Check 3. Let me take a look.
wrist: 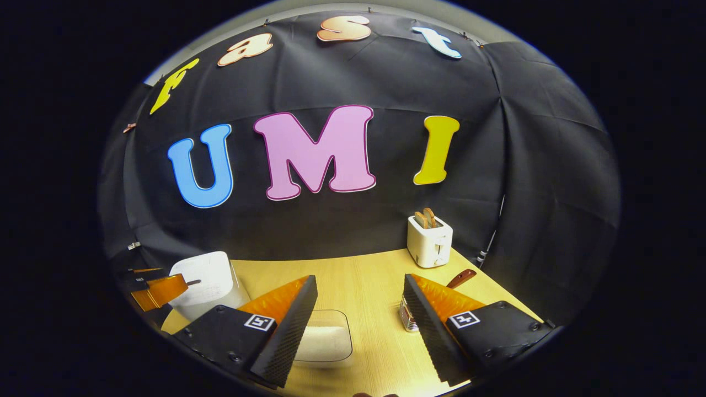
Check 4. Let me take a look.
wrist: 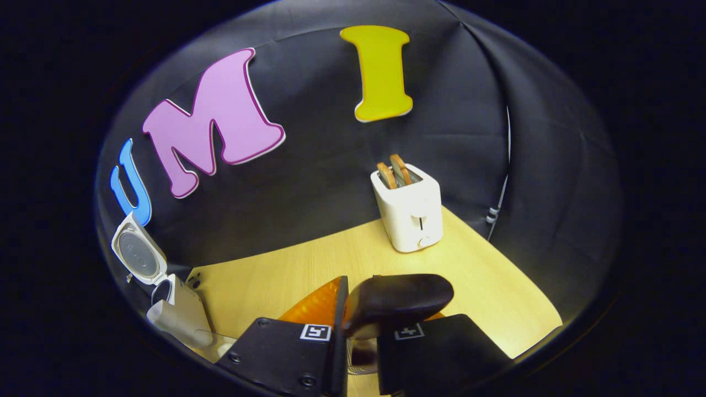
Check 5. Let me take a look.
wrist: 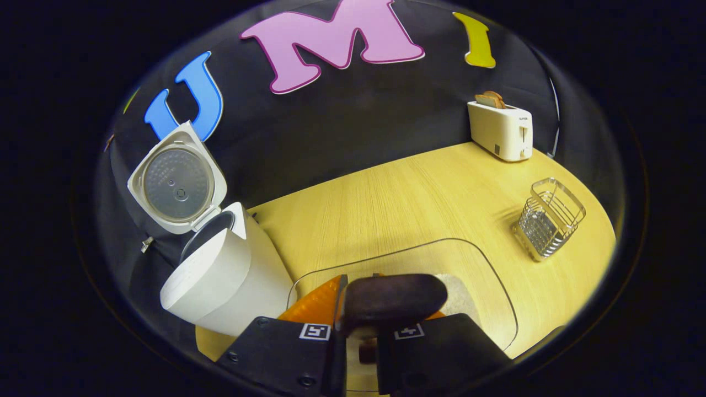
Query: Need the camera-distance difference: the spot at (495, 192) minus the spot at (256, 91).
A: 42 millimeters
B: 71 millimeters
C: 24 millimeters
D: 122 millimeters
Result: A
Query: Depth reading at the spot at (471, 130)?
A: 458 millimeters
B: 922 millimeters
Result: A
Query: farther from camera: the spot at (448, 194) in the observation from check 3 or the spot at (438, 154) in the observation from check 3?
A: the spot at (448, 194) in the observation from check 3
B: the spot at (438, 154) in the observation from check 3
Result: A
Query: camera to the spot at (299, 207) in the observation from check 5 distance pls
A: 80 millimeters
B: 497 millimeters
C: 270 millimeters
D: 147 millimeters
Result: B
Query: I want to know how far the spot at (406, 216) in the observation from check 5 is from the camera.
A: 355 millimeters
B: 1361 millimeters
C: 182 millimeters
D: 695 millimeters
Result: A
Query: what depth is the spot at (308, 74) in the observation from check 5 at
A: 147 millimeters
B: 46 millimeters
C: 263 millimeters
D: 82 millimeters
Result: C
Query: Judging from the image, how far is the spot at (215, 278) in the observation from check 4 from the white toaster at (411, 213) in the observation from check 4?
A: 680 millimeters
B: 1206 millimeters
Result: A
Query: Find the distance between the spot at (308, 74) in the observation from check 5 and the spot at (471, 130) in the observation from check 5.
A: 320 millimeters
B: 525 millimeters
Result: B
